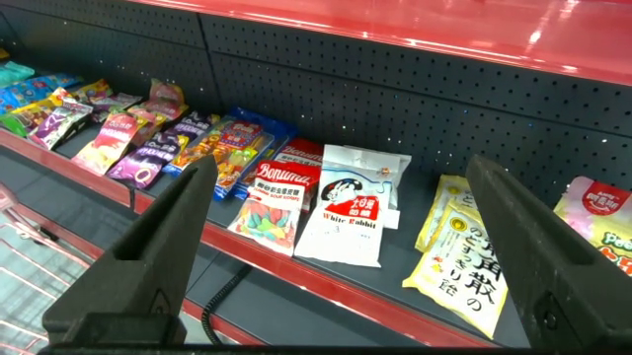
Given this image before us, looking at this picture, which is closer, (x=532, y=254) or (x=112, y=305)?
(x=112, y=305)

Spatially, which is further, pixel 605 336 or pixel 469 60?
pixel 469 60

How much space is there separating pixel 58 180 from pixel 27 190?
10.4 cm

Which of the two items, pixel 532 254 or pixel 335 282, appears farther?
pixel 335 282

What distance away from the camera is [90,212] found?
1.114 metres

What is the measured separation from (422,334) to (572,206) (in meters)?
0.258

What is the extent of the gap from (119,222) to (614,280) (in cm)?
124.8

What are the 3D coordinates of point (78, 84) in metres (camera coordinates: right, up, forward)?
(-0.721, 0.294, 0.970)

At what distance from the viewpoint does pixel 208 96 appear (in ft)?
2.640

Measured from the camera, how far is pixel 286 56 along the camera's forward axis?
62.9cm

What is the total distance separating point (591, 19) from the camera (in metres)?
0.167

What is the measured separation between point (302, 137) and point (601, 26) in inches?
24.05

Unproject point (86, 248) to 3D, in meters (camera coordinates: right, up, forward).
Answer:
(-0.756, -0.223, 1.057)

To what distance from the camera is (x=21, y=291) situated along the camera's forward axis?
1018 millimetres

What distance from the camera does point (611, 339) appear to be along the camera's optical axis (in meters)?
0.064

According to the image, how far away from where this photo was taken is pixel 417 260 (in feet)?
1.711

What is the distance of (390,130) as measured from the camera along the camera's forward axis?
0.639 m

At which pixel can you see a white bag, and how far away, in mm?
(352, 201), 554 mm
